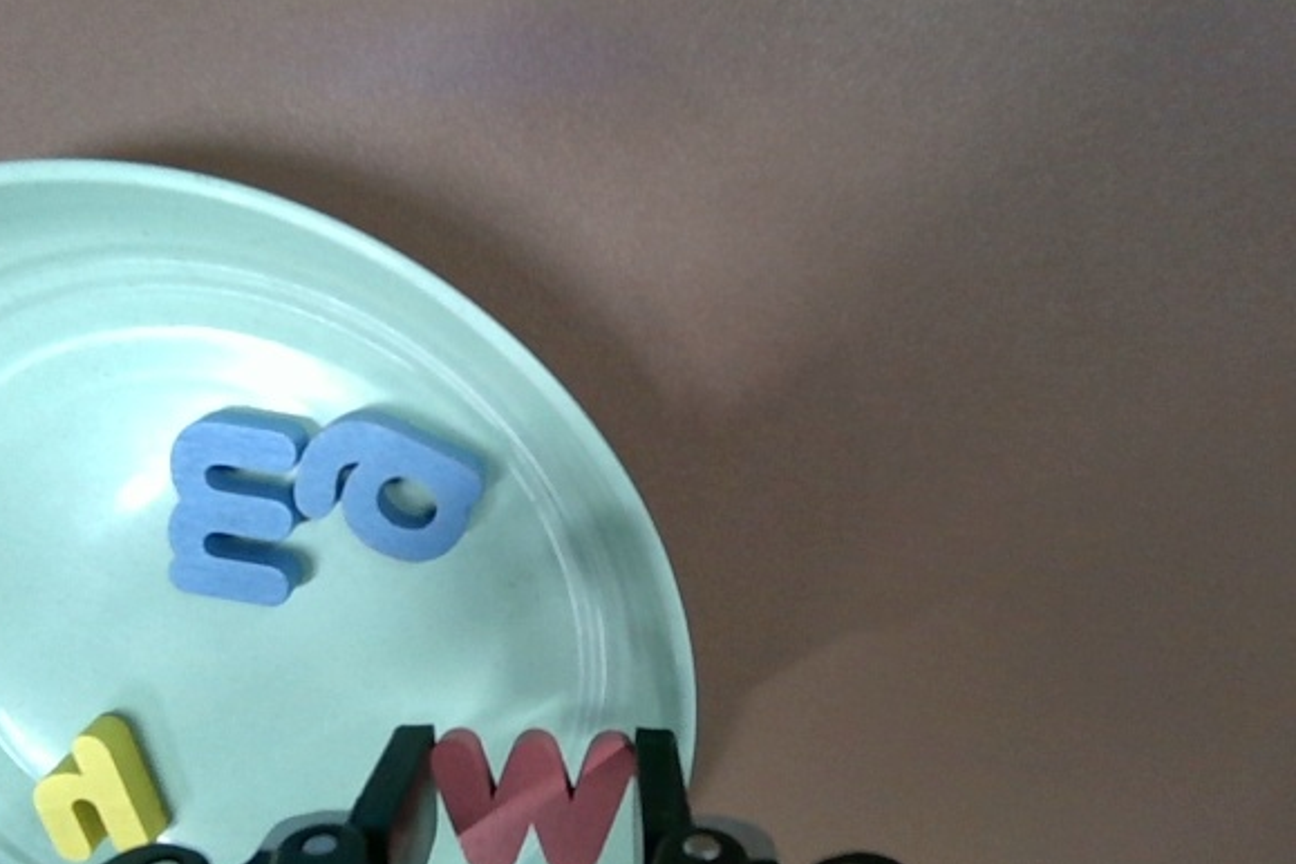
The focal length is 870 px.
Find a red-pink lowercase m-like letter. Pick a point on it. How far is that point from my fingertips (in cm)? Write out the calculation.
Where the fingertips would meet: pixel (532, 803), depth ≈ 16.4 cm
Red-pink lowercase m-like letter: pixel (571, 818), depth ≈ 14.6 cm
Ahead = object depth - fingertip depth = 14.6 - 16.4 = -1.8 cm
Right of the fingertips ≈ 0.8 cm
Down from the fingertips ≈ -0.4 cm
Straight-line distance = √(ahead² + right² + down²) = √((-1.8)² + 0.8² + (-0.4)²) = 2.0 cm
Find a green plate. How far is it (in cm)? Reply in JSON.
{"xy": [66, 310], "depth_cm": 16.1}
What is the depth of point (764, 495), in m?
0.17
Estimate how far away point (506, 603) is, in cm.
17.7
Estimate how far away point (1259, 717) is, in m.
0.19
